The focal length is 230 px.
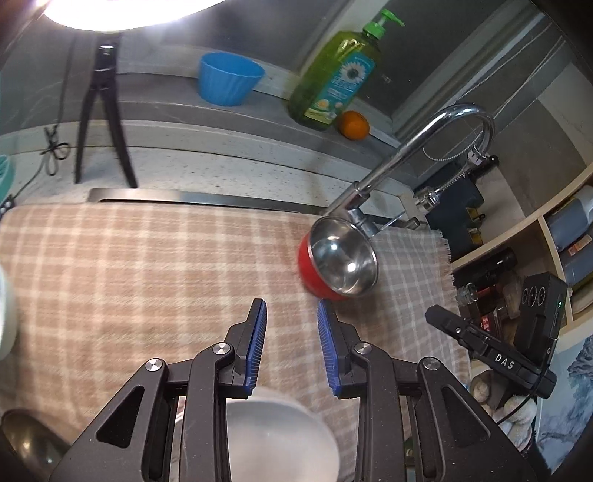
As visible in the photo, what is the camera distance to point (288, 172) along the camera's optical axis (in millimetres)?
439

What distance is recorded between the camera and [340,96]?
33.2 centimetres

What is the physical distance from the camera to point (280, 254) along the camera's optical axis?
30.1 cm

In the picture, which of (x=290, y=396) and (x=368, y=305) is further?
(x=368, y=305)

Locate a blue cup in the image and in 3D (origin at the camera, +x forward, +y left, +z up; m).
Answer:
[228,78], at (0.255, 0.093, 0.245)

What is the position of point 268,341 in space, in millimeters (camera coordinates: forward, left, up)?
(237, 27, -105)

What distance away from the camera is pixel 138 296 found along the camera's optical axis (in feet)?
0.62

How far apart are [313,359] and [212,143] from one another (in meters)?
0.37

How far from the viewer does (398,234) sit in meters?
0.47

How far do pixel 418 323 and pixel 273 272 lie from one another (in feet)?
1.04

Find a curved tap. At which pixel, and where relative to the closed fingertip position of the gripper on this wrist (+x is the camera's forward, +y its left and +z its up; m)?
[406, 149], offset (0.131, -0.154, 0.166)

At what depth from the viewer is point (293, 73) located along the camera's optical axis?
37.3 centimetres

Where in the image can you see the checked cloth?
[148,267]

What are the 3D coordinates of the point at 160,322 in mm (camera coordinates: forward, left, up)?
(191, 132, -75)

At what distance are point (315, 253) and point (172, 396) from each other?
10.11 inches

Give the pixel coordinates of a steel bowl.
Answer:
(26, 445)

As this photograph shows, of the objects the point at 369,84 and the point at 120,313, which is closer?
the point at 120,313

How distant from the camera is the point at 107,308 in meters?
0.17

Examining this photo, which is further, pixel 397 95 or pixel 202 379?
pixel 397 95

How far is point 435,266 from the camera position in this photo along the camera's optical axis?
0.51 meters

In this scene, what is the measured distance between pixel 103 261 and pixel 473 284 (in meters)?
0.81
